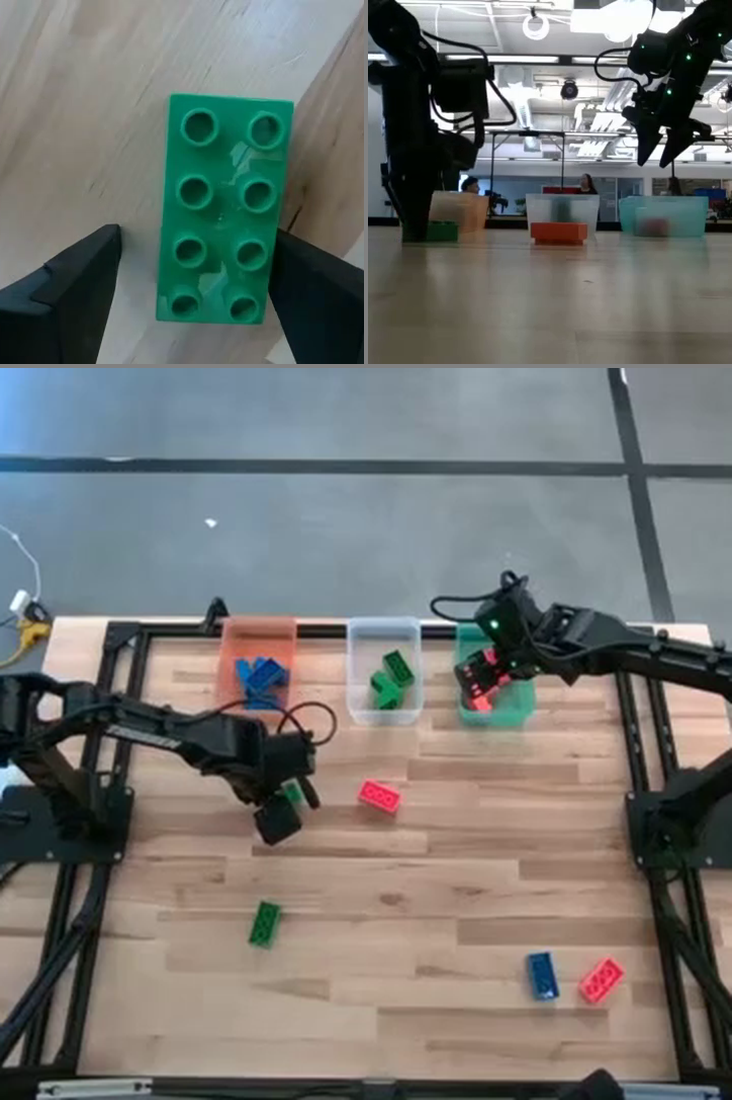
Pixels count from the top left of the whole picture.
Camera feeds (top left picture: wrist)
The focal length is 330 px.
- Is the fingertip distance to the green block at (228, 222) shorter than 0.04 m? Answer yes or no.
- yes
